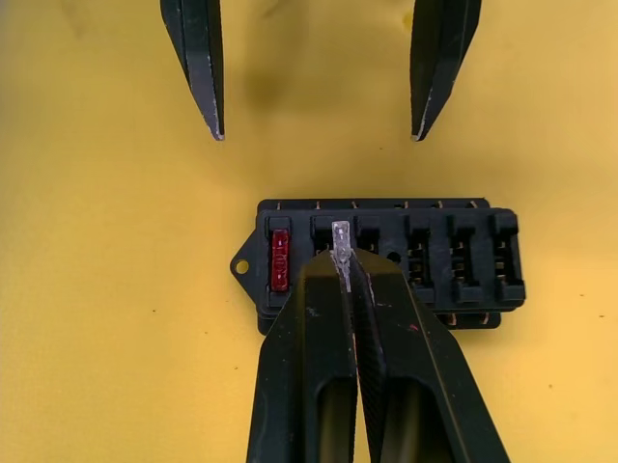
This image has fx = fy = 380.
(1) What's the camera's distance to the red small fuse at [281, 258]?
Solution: roughly 128 mm
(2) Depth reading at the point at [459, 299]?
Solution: roughly 129 mm
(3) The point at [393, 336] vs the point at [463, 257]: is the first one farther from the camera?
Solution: nope
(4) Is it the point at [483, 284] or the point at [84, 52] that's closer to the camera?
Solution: the point at [483, 284]
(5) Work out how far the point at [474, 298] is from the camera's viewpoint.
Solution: roughly 129 mm
